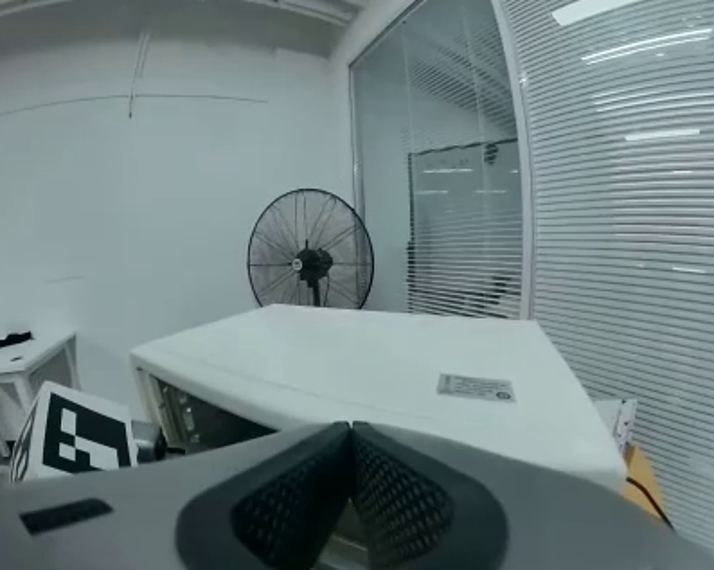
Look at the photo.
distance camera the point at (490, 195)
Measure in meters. 0.93
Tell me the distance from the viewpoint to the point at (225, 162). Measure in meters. 1.51
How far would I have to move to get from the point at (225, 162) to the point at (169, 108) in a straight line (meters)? 0.50
